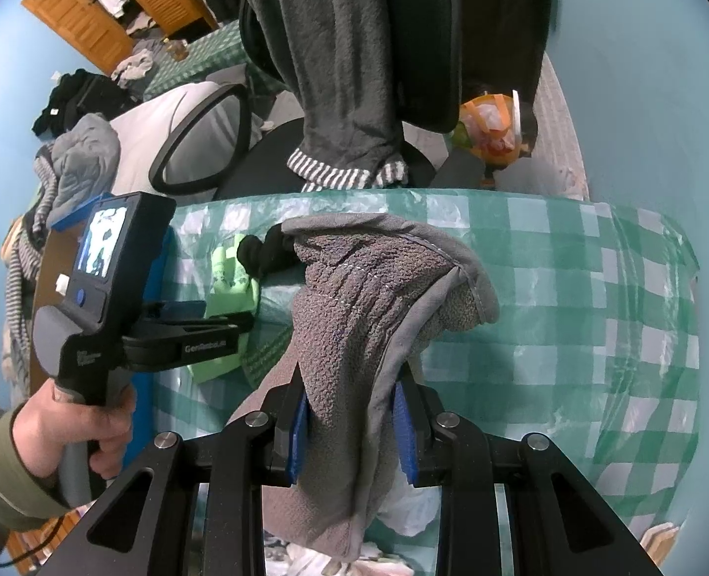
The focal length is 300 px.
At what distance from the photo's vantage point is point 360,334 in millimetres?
103

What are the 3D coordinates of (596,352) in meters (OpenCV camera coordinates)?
(0.187, 0.050, 0.176)

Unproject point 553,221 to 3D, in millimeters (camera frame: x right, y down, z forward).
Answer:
(164, -55, 208)

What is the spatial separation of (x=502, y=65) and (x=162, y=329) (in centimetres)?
102.5

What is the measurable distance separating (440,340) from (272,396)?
5.99 inches

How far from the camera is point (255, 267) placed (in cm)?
24.9

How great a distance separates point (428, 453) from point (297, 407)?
0.040m

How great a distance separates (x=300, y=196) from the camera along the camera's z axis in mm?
278

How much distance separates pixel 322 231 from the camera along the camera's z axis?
109mm

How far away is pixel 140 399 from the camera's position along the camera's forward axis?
26.5 cm

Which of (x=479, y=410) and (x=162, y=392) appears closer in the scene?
(x=479, y=410)

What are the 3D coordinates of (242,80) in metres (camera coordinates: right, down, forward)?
(-0.525, -0.983, 1.122)

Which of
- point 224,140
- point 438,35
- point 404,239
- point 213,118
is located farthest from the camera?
point 224,140

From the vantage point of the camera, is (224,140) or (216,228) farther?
(224,140)

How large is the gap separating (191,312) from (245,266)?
0.214ft

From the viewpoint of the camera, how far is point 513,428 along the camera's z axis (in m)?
0.185

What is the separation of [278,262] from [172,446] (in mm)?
192

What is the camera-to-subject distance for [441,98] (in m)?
0.328

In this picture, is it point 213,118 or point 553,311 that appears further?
point 213,118

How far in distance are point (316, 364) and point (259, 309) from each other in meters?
0.179

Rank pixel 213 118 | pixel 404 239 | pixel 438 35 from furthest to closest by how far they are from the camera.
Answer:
1. pixel 213 118
2. pixel 438 35
3. pixel 404 239

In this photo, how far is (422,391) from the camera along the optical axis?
0.094 m

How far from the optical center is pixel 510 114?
58.8 centimetres
